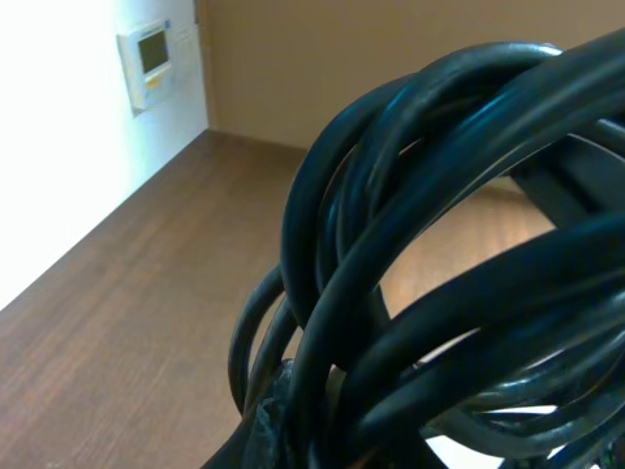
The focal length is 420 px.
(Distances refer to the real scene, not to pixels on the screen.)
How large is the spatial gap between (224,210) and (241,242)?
9.5 centimetres

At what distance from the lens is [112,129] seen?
27.34 inches

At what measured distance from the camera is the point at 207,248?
0.68 meters

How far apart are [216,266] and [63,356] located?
225 mm

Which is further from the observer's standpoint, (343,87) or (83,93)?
(343,87)

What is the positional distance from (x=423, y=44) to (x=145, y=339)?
67.0 centimetres

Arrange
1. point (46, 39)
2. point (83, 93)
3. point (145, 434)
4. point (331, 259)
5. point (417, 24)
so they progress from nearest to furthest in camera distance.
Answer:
point (331, 259), point (145, 434), point (46, 39), point (83, 93), point (417, 24)

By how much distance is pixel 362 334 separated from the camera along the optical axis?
0.245 feet

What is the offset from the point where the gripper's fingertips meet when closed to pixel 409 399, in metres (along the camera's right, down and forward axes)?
(0.010, -0.008, -0.031)

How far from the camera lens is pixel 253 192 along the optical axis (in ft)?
2.65

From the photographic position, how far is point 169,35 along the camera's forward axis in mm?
764

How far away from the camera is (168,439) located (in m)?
0.45

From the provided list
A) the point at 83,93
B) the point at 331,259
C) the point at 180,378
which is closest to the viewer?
the point at 331,259

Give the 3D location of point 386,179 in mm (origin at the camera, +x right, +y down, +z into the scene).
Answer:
(12, -9, 71)

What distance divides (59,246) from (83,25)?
12.37 inches

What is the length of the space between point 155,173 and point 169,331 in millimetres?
386

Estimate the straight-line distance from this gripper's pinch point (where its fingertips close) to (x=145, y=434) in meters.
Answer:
0.44

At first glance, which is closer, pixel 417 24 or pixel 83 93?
pixel 83 93

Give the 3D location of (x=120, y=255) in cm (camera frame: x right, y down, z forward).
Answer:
(-29.1, 3.3, 66.0)

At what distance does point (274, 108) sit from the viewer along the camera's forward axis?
3.025 ft

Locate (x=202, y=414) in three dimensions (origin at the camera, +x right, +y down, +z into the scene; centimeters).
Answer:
(-12.2, 20.0, 47.5)

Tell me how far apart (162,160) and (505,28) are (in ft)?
2.22

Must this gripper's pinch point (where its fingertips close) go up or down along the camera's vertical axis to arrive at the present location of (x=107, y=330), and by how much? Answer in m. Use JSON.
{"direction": "down", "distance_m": 0.089}

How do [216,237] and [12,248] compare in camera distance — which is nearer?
[12,248]

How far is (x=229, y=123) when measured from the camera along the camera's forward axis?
97.4 centimetres

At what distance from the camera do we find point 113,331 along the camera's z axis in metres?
0.55

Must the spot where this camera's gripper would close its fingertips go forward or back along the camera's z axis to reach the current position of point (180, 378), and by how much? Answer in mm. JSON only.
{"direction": "forward", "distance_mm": 413}
